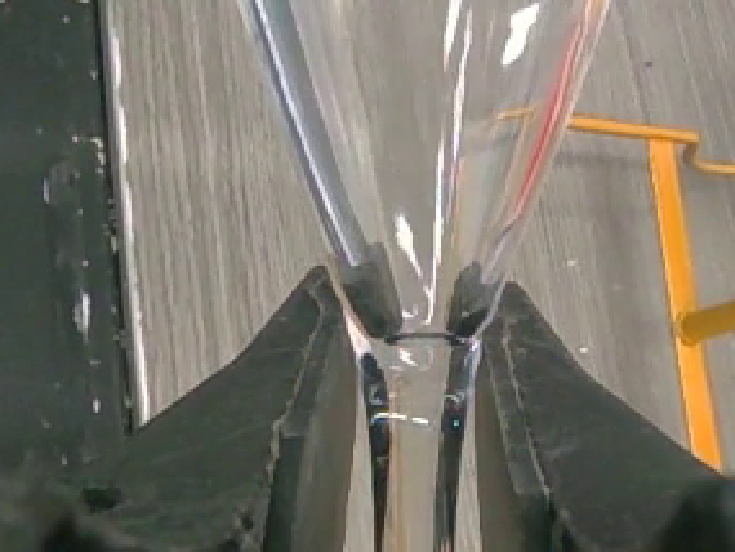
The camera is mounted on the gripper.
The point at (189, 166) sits 37.9 cm from the camera.
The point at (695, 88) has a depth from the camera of 49.5 cm.
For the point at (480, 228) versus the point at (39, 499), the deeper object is the point at (480, 228).
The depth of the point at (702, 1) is 51.0 cm.
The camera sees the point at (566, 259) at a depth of 44.2 cm.
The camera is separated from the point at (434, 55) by 12.4 cm.
